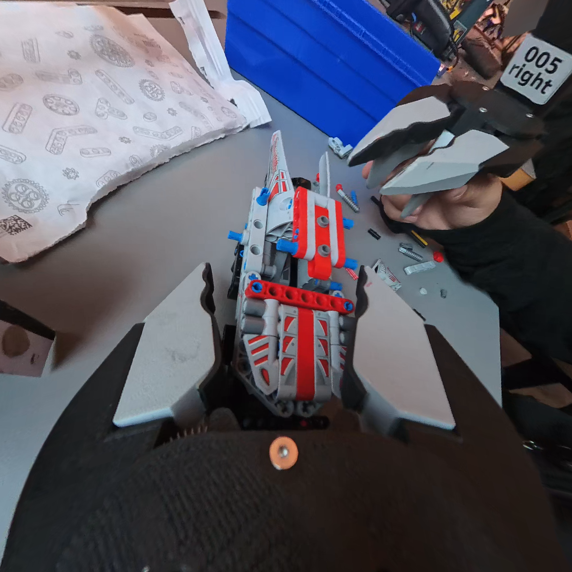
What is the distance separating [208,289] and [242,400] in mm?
52

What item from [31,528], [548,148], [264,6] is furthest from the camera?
[548,148]

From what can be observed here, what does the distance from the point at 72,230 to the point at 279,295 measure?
0.14 metres

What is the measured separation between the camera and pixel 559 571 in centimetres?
3.9

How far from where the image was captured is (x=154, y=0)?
0.21 meters

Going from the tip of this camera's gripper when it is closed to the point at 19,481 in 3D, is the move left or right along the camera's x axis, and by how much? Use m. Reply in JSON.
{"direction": "left", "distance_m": 0.112}

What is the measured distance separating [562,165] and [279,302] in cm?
120.0

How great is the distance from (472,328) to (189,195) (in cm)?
33.2

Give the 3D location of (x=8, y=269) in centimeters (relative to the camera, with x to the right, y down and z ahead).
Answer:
(-15.2, -0.9, 13.1)

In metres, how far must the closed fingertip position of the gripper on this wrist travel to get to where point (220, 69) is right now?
0.30

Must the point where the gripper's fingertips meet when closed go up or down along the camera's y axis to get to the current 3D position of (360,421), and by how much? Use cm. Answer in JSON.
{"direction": "down", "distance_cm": 5.5}

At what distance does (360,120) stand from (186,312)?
1.124 ft

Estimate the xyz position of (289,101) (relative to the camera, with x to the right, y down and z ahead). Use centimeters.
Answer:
(0.5, -25.1, 32.7)

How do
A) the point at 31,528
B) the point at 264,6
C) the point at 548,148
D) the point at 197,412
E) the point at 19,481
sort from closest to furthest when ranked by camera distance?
1. the point at 31,528
2. the point at 197,412
3. the point at 19,481
4. the point at 264,6
5. the point at 548,148

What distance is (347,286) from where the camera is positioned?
229mm

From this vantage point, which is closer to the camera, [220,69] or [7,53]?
[7,53]

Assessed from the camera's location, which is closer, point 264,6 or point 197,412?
point 197,412

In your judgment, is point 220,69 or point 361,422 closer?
point 361,422

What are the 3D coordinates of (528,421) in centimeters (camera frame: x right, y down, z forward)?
(28.7, 16.0, 28.4)

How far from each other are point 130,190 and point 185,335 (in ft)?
0.52

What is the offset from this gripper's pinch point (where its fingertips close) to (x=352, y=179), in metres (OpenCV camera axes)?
(0.089, -0.127, 0.167)

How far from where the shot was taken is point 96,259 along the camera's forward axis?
0.15 metres

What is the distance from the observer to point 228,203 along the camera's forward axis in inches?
8.48

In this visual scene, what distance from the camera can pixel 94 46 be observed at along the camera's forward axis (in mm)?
194

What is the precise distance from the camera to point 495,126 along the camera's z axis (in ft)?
0.56

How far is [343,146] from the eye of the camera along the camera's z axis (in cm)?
34.4

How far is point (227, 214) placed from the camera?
0.687 ft
